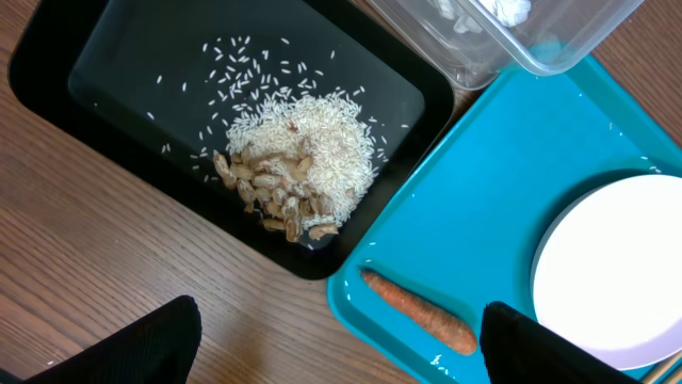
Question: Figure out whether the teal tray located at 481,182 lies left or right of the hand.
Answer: right

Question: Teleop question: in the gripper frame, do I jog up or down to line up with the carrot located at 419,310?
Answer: down

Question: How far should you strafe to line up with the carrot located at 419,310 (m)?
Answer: right 0.068 m

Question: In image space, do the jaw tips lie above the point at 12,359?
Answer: yes

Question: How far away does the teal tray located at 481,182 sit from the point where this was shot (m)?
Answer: around 0.303 m

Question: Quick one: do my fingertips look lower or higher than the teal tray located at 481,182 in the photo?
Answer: lower

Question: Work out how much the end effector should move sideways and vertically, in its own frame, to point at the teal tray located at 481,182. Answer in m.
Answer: right 0.122 m, down 0.054 m

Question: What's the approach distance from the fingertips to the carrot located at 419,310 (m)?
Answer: around 0.157 m

